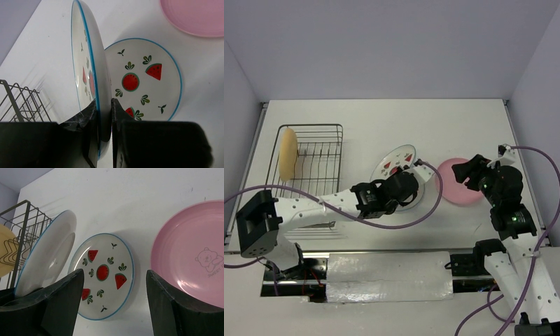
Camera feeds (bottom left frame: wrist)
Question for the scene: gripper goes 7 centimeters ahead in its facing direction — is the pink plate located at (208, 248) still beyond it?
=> yes
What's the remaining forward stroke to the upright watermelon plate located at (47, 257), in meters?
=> 0.073 meters
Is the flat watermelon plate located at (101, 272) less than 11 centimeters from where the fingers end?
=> no
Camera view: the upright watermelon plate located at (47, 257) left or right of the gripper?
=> left
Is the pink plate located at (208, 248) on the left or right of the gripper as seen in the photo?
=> right
